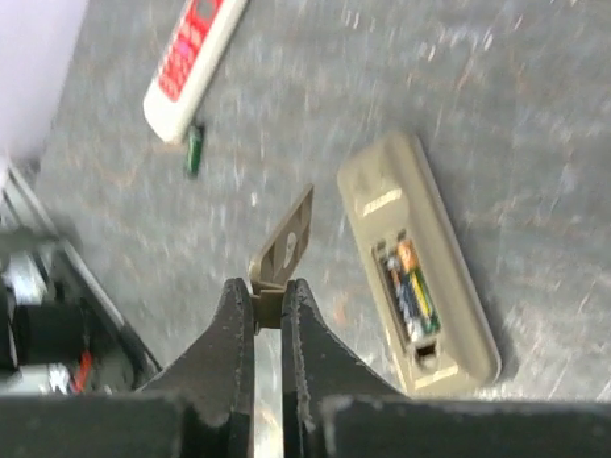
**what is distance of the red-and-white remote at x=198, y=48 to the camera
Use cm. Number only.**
42.2

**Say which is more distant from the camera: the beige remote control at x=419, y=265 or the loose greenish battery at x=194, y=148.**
loose greenish battery

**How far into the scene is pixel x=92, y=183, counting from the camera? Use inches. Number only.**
21.8

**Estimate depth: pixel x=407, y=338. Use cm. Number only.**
27.4

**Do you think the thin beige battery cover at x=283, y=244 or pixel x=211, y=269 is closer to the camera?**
thin beige battery cover at x=283, y=244

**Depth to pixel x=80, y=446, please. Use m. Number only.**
0.032

